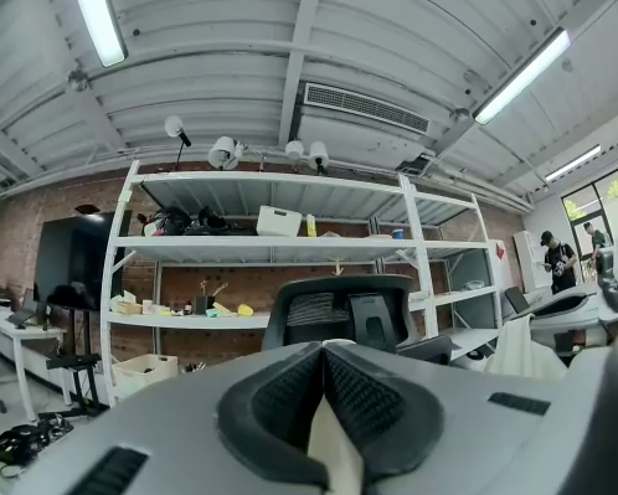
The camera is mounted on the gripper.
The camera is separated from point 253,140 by 195.6 cm.
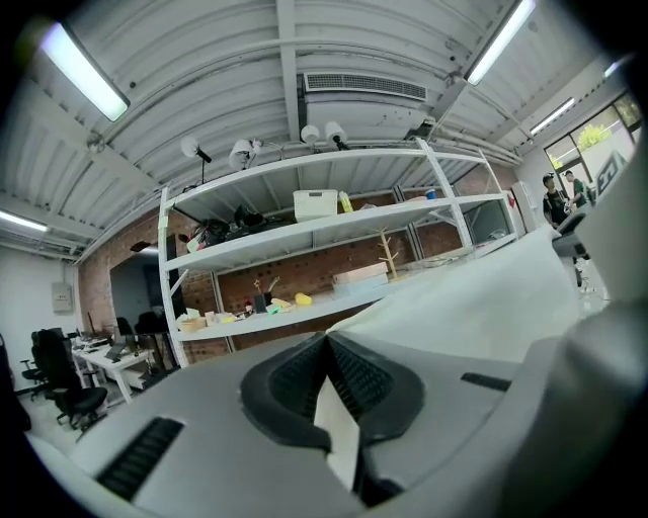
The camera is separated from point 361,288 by 77.0 cm.
